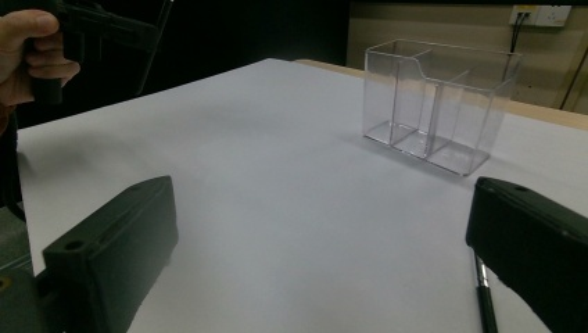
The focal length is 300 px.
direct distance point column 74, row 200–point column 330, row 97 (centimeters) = 35.7
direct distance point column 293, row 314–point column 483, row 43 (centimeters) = 151.1
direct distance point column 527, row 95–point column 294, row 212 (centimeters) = 145.8
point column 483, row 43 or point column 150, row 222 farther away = point column 483, row 43
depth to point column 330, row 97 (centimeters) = 47.2
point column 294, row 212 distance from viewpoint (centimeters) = 26.1
